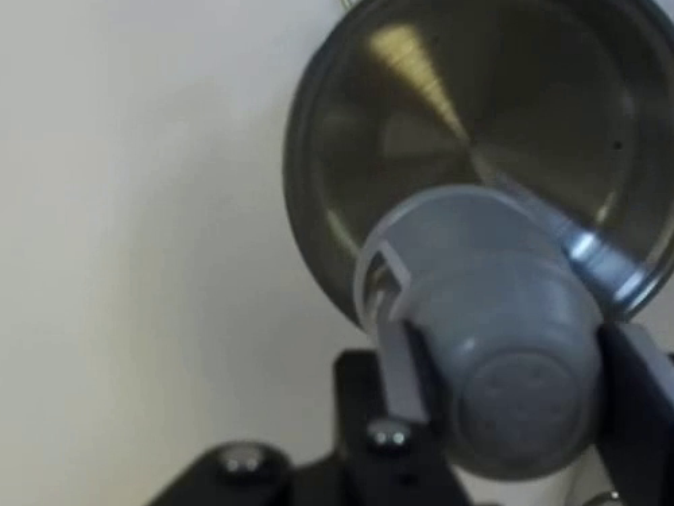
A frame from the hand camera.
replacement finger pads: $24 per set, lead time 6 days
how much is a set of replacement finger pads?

$24

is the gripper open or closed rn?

closed around a grey container

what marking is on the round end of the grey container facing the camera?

a circle with small dots in it

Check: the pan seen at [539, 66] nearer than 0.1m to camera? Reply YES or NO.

NO.

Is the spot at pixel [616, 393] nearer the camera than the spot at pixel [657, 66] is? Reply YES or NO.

YES.

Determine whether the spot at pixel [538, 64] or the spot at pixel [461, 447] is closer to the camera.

The spot at pixel [461, 447].

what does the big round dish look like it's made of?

shiny metal, probably steel

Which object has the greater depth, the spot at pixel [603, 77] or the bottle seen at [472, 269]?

The spot at pixel [603, 77].

